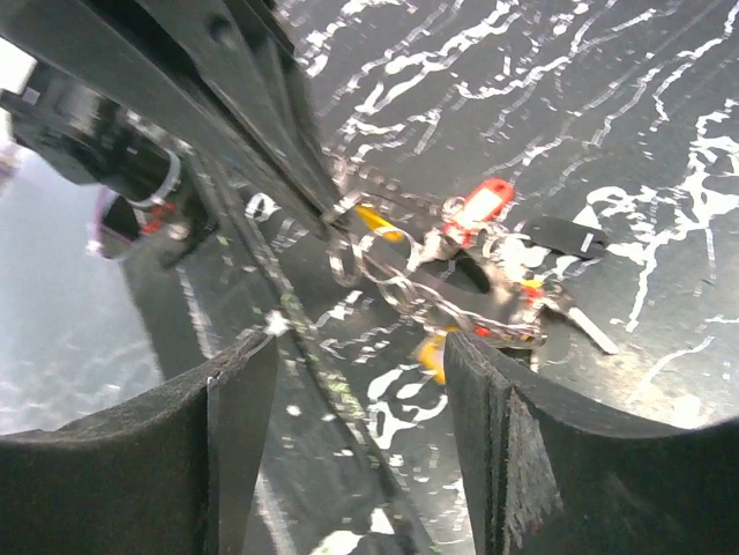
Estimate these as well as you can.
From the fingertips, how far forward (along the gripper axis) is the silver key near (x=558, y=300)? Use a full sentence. Measured along the approach axis, the fingertips are short of the silver key near (x=558, y=300) by 3 in.
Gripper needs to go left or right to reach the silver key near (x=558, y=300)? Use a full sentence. Measured against the claw, the silver key near (x=558, y=300) lies right.
